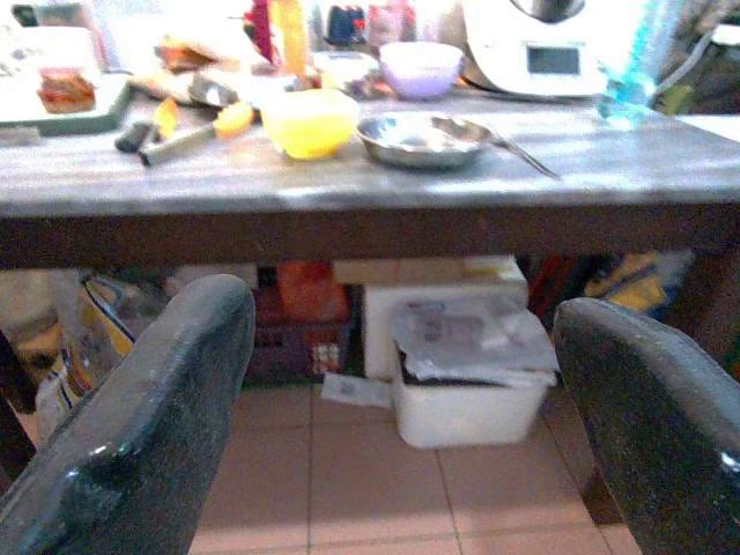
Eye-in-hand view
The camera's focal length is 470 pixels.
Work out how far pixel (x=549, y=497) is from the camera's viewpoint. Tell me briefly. Pixel (x=549, y=497) appears at a camera distance of 36.8 in.
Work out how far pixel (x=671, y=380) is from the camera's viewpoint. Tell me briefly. Pixel (x=671, y=380) appears at a camera distance of 2.6 in.
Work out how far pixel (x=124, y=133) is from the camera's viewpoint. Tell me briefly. Pixel (x=124, y=133) appears at a camera distance of 21.8 in.
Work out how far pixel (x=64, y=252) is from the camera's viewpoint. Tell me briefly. Pixel (x=64, y=252) appears at a camera distance of 18.6 in.
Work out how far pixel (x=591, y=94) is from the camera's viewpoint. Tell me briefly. Pixel (x=591, y=94) appears at a camera distance of 31.6 in.
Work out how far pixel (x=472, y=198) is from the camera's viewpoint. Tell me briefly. Pixel (x=472, y=198) appears at a camera distance of 18.3 in.
